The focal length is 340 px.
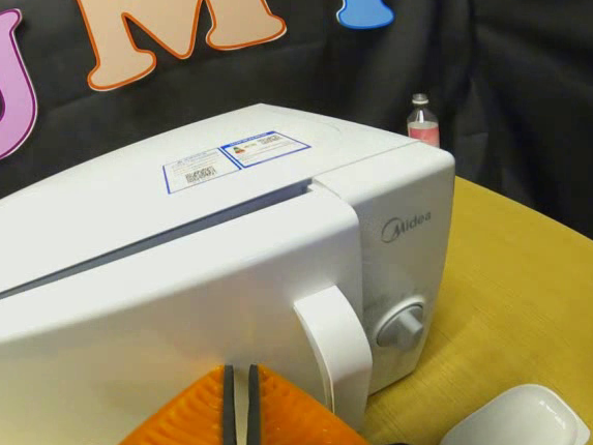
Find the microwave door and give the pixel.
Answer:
(116,317)

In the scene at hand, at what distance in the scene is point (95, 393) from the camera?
0.369 feet

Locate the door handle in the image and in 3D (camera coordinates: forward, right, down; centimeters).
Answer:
(339,346), at (12.1, 1.9, 5.5)

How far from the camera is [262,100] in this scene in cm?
53.5

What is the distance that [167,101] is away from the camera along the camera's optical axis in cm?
47.9

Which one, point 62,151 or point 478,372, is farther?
point 62,151

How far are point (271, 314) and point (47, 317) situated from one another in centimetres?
8.8

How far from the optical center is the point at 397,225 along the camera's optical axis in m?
0.149

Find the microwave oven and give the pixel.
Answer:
(157, 264)

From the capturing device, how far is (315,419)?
95mm

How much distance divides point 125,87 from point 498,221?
63.4cm

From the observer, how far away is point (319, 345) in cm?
12.0

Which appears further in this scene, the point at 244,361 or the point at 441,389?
the point at 441,389

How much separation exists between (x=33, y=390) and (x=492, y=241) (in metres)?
0.517

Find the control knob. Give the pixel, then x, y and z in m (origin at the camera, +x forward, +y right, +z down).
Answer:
(402,327), at (0.184, 0.066, 0.070)

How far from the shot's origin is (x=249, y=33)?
471 millimetres

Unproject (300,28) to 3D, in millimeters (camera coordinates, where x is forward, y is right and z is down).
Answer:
(493, 23, -388)

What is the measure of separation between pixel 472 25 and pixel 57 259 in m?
0.874

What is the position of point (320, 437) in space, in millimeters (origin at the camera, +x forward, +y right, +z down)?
(84, 11, 76)

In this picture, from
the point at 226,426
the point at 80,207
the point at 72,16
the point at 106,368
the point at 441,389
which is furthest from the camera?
the point at 72,16

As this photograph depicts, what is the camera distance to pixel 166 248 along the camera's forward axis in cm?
11.5
